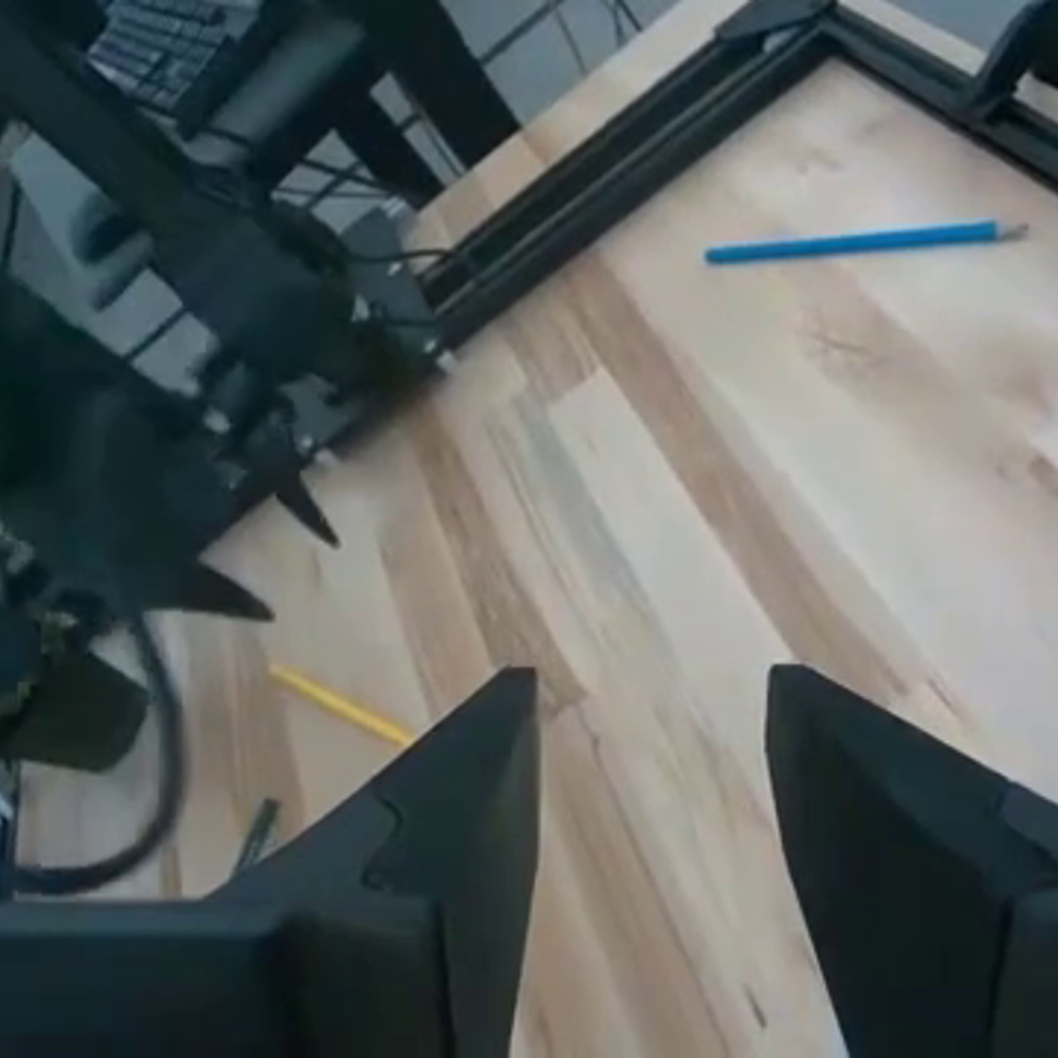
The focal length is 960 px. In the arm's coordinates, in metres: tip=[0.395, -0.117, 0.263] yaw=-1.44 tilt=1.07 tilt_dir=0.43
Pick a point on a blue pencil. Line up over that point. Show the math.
Blue pencil: at (985, 230)
Where the gripper would land: (1004, 1038)
Gap right in the image ≈ 0.083 m
Gap up in the image ≈ 0.342 m
Image right, in the arm's axes = (cos(yaw), sin(yaw)) = (cos(-1.44), sin(-1.44)) = (0.130, -0.991)
Image up, in the arm's axes = (-sin(yaw), cos(yaw)) = (0.991, 0.130)
Move = gap right × image right + gap up × image up = 0.083 × (0.130, -0.991) + 0.342 × (0.991, 0.130) = (0.350, -0.038) m
Goal = tip + move = (0.395, -0.117) + (0.350, -0.038) = (0.745, -0.155) m
Length of the move = √(0.350² + (-0.038)²) = 0.352 m
Lined up already (within 0.02 m)? 0.352 ≥ 0.02, so no
